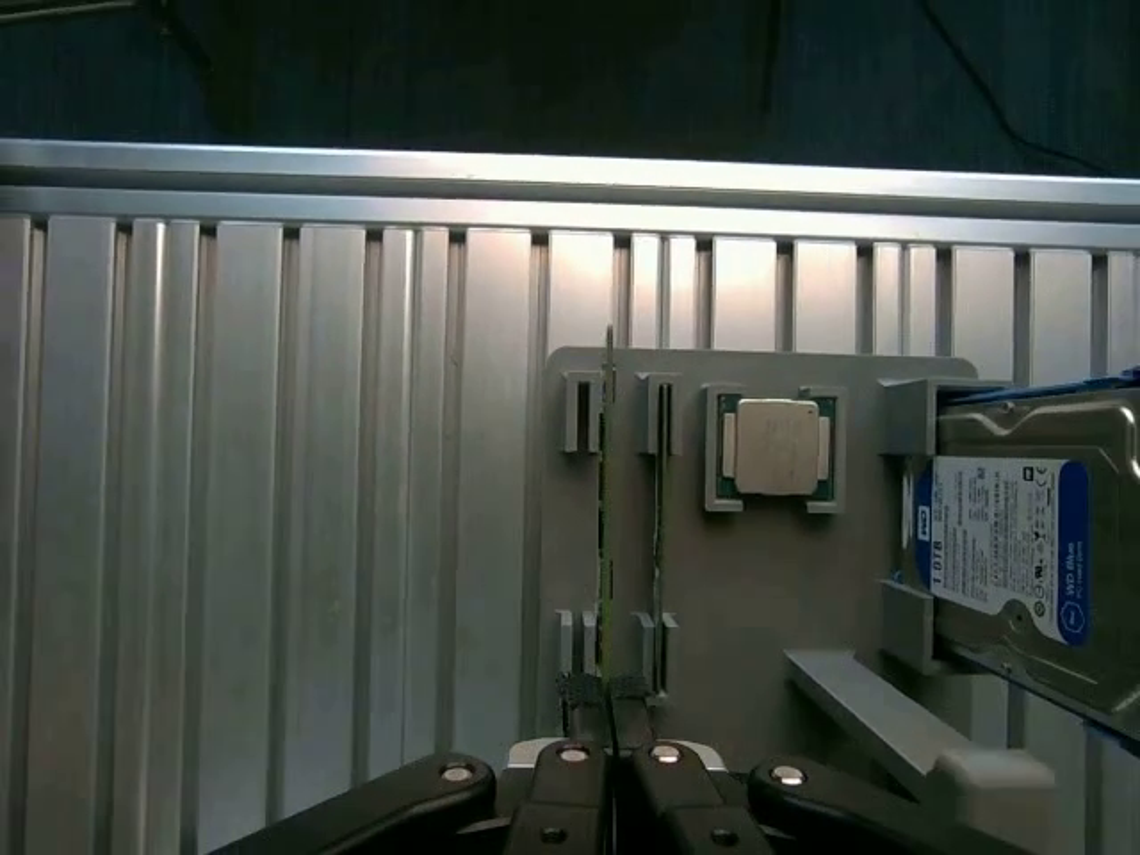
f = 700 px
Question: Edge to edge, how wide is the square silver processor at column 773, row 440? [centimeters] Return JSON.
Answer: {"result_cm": 3.9}

